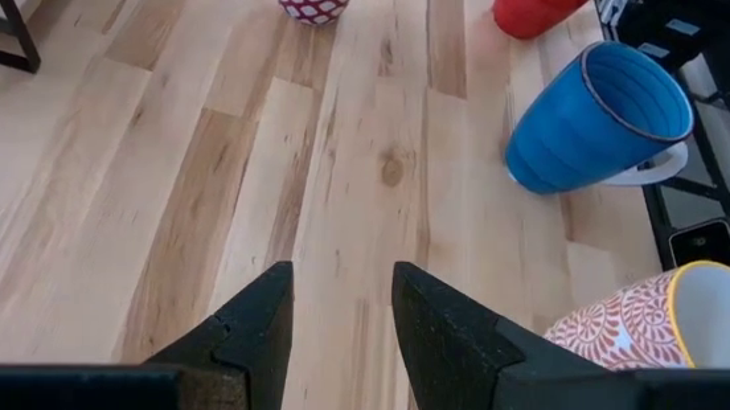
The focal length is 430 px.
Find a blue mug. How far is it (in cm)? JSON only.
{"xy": [611, 117], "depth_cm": 27.2}
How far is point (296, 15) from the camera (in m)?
0.38
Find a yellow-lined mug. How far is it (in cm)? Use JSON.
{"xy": [657, 327], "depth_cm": 21.1}
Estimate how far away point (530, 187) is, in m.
0.36
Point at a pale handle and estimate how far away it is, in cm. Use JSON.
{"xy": [669, 165], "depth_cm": 32.3}
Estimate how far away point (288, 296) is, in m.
0.09
